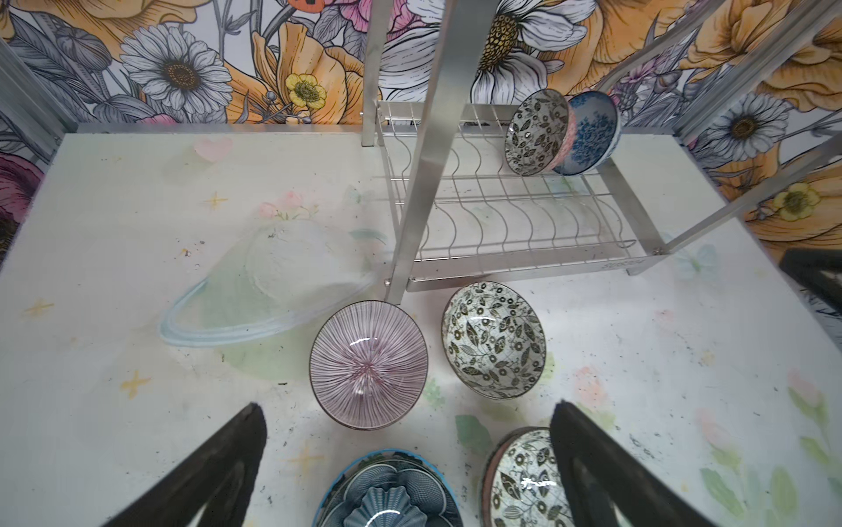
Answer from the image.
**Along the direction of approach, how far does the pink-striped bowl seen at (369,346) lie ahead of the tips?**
194 millimetres

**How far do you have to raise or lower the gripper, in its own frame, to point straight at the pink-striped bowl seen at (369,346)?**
down by 149 millimetres

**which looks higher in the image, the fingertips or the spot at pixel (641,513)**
the fingertips

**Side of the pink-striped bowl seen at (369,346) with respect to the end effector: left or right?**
left

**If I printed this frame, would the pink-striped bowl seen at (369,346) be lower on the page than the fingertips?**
no

